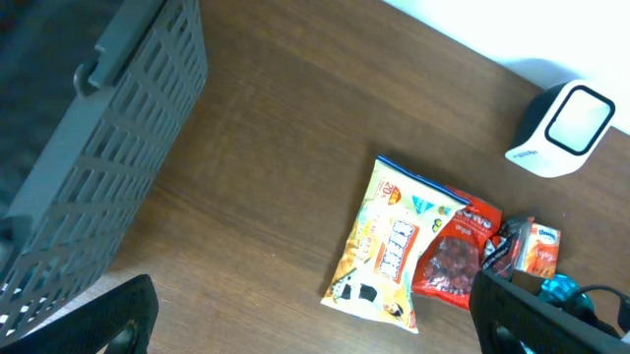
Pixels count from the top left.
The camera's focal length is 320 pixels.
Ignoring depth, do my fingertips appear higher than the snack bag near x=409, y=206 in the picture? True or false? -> False.
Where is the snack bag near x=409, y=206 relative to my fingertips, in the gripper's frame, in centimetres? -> Right: 12.6 centimetres, down: 15.3 centimetres, forward: 30.2 centimetres.
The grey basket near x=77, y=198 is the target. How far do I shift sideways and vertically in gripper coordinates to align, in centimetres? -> Left: 17.8 centimetres, down: 4.5 centimetres.
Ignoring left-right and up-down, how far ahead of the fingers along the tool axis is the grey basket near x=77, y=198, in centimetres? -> Approx. 13.4 centimetres.
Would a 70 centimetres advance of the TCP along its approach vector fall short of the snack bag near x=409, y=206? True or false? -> False.
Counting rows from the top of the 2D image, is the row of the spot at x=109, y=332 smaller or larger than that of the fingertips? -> Larger.
